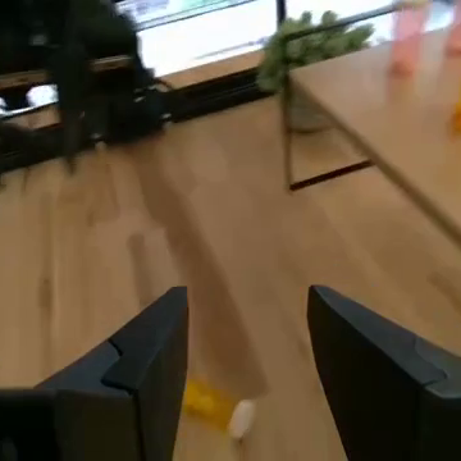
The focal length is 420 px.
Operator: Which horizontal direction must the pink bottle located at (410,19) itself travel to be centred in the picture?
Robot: left
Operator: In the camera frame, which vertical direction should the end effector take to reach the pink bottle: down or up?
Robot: up
